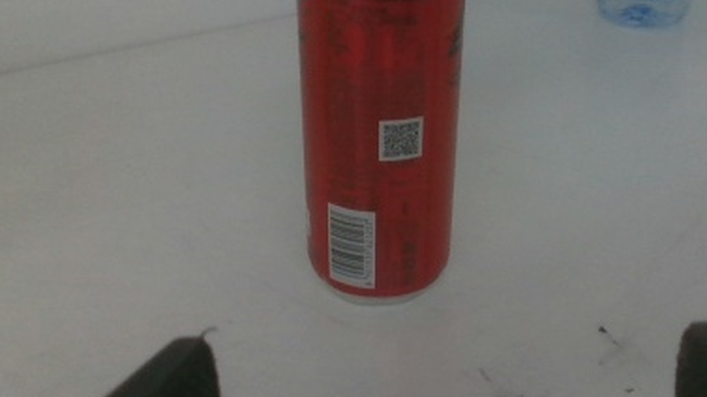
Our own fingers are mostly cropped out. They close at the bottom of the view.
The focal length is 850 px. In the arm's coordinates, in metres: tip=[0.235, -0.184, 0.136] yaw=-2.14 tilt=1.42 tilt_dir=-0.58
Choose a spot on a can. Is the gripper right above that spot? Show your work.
Can: pixel (377, 83)
Going straight down, the gripper lands: below the picture
Gap right in the picture ~ -0.015 m
Gap up in the picture ~ 0.167 m
Picture right, in the arm's axes = (cos(yaw), sin(yaw)) = (cos(-2.14), sin(-2.14)) = (-0.539, -0.842)
Picture up, in the arm's axes = (-sin(yaw), cos(yaw)) = (0.842, -0.539)
Move = gap right * picture right + gap up * picture up = -0.015 * (-0.539, -0.842) + 0.167 * (0.842, -0.539) = (0.149, -0.077) m
Goal = tip + move = (0.235, -0.184) + (0.149, -0.077) = (0.384, -0.261) m
Length of the move = sqrt(0.149**2 + (-0.077)**2) = 0.168 m
Lined up (within 0.02 m)? 0.168 >= 0.02, so no
